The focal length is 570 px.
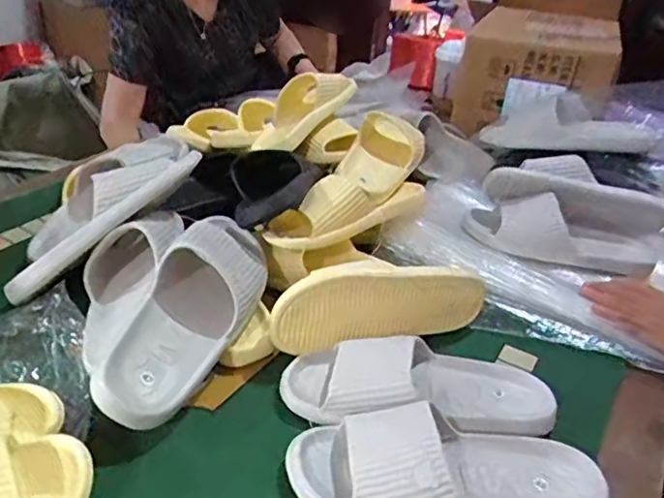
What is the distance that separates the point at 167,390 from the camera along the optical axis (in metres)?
0.537

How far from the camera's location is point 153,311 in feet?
1.872

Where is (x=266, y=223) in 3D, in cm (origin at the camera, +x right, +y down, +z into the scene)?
(-8.1, -3.2, 70.4)

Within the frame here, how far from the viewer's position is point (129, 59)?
4.232 feet

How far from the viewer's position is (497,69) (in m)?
1.113

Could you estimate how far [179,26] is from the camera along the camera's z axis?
132.9 cm

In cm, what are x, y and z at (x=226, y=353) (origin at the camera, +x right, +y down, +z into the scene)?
(-11.1, 11.0, 60.3)

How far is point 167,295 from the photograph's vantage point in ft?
1.899

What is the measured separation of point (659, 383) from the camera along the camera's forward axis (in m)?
0.632

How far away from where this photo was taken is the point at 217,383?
0.584 metres

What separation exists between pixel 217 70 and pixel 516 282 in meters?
0.998

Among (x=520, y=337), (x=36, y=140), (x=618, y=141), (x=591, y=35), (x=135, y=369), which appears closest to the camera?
(x=135, y=369)

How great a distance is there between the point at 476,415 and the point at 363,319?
0.522 ft

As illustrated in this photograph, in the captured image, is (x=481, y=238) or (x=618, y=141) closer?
(x=481, y=238)

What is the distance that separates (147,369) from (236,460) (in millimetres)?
121

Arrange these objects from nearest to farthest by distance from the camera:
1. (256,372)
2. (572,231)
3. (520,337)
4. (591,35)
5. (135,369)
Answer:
(135,369) → (256,372) → (520,337) → (572,231) → (591,35)

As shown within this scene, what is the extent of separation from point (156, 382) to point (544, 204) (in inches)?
21.52

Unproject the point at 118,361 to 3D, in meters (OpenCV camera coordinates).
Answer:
(-0.198, 0.104, 0.528)

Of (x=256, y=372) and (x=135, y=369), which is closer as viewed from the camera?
(x=135, y=369)

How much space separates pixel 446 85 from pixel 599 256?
713mm

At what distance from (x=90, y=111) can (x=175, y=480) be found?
112.5 centimetres

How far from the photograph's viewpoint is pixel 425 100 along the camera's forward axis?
1.442m

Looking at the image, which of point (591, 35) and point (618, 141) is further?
point (591, 35)
